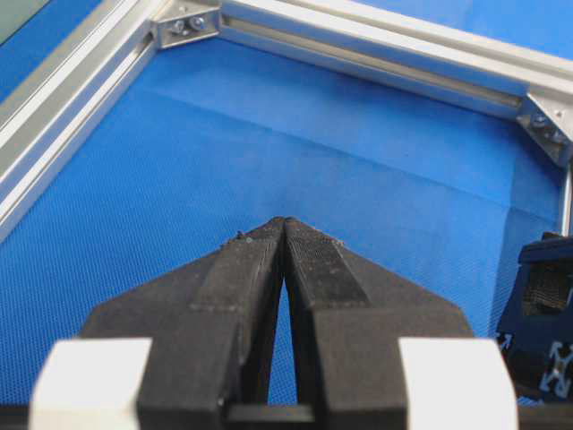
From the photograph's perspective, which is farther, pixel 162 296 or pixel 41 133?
pixel 41 133

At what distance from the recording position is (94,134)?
284mm

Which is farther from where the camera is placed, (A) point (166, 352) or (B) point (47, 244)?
(B) point (47, 244)

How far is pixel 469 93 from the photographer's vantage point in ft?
0.977

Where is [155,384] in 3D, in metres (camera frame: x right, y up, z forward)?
(-0.014, -0.019, 0.063)

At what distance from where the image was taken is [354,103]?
30.8cm

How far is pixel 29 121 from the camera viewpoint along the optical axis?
0.847ft

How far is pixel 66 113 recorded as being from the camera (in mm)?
267

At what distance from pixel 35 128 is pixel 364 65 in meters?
0.170

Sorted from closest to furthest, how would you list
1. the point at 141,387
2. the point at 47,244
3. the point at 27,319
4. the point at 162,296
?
the point at 141,387 → the point at 162,296 → the point at 27,319 → the point at 47,244

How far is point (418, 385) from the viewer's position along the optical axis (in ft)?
0.208

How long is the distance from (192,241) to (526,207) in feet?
0.521

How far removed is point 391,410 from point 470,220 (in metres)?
0.219

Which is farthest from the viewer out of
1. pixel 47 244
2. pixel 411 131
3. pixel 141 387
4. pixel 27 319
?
pixel 411 131

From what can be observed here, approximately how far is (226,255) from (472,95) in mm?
229

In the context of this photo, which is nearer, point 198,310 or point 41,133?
point 198,310

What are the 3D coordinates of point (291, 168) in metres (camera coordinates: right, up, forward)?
(0.007, 0.021, 0.278)

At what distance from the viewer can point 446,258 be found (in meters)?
0.253

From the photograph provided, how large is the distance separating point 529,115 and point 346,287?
242mm

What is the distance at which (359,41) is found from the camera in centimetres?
30.1

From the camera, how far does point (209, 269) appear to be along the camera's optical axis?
9.9cm

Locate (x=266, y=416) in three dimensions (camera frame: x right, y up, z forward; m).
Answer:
(-0.001, -0.025, 0.068)
